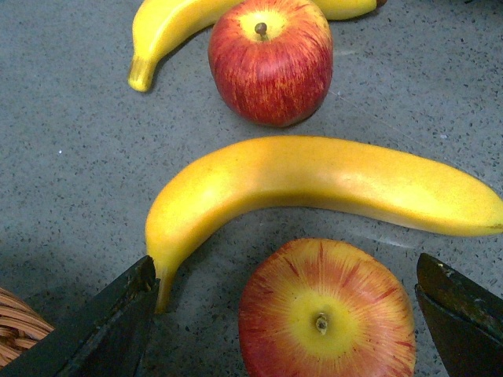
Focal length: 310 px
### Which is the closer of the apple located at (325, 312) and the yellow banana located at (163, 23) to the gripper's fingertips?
apple

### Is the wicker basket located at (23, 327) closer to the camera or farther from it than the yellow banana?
closer

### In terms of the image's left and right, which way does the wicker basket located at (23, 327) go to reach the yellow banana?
right

